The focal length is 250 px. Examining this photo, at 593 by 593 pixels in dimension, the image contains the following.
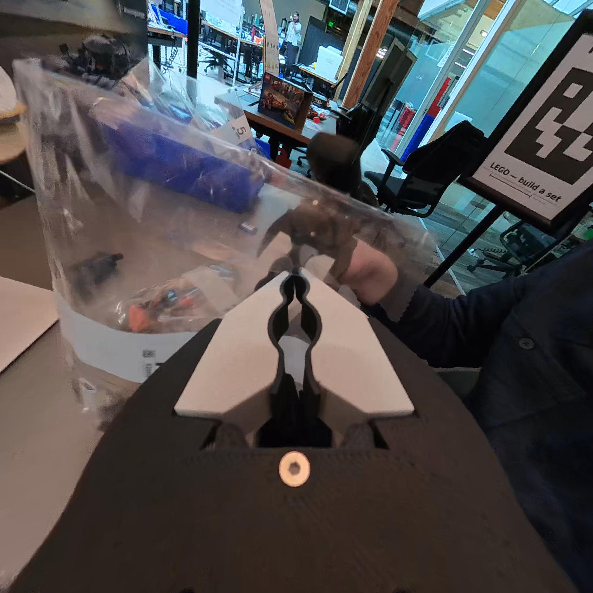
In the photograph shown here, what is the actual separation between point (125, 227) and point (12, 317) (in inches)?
10.05

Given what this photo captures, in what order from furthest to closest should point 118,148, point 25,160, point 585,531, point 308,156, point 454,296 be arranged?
point 454,296 → point 25,160 → point 585,531 → point 308,156 → point 118,148

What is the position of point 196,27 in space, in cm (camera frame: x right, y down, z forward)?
(-44.9, -121.2, 112.2)

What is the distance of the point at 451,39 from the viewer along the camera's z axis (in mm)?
4131

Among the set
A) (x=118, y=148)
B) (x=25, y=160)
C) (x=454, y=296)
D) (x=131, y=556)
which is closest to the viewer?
(x=131, y=556)

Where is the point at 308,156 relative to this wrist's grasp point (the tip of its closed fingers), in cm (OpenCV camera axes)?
(1.0, -10.4, 6.0)

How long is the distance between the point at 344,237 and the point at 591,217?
3350 mm

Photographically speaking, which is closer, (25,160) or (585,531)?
(585,531)

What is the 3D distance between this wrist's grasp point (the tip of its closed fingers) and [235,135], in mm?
487

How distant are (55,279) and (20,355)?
8.0cm

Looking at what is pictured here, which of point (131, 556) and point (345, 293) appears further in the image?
point (345, 293)

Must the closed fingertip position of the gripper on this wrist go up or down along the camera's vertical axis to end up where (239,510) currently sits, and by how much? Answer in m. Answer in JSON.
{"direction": "down", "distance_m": 0.053}

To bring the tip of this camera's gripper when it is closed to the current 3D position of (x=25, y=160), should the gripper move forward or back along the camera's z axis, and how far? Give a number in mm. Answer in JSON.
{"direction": "forward", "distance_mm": 213}

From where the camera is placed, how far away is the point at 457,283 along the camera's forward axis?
2.335 metres

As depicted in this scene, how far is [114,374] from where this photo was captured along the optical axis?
11.8cm

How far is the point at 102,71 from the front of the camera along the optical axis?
0.438m

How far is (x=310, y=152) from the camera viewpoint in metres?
0.207

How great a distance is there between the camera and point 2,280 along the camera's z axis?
0.279 meters

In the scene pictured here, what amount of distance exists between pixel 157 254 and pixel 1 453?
0.722 ft

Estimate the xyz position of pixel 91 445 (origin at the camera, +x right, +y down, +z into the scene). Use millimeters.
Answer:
(-175, 128, 213)

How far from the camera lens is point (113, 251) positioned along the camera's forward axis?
128mm

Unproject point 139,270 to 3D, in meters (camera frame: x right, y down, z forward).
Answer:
(-0.084, -0.014, 0.133)

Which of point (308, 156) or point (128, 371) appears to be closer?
point (128, 371)

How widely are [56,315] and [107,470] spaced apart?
0.314 m

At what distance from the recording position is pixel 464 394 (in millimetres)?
510

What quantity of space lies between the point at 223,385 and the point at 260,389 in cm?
1.1

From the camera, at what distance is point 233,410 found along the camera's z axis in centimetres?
6.4
